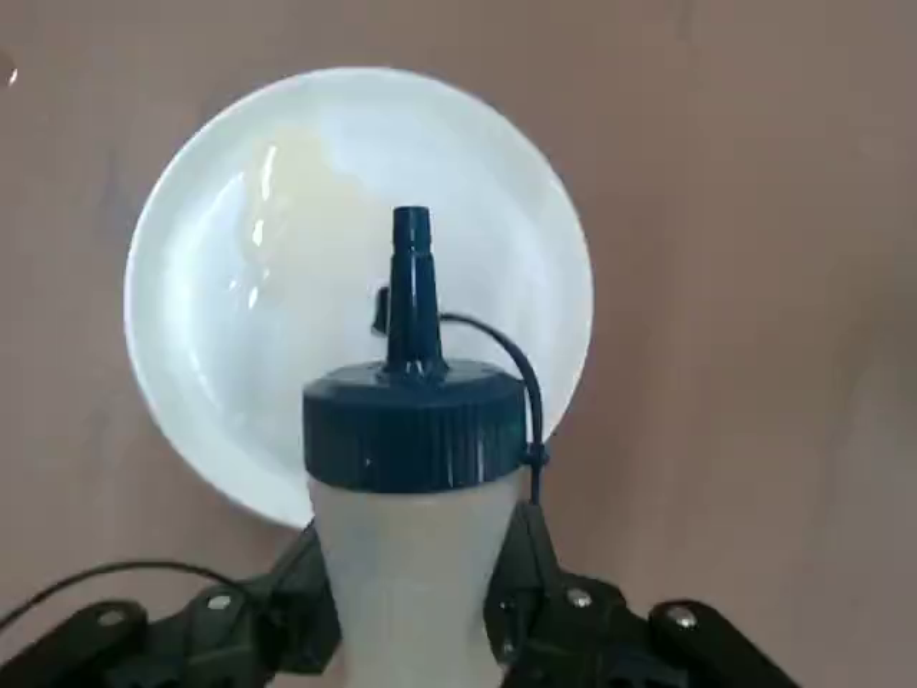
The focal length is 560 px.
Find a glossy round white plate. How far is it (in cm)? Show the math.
Location: (260, 258)
Edge pixels: (133, 364), (567, 197)
Apparent span = √((567 - 133)² + (364 - 197)²) = 465 px
True span ≈ 18.0 cm
Distance from the camera = focal length · true span / apparent span = 560 · 18.0 / 465 = 21.7 cm
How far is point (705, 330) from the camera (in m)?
0.292
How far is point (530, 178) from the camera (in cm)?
23.1
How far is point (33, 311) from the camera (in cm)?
20.3
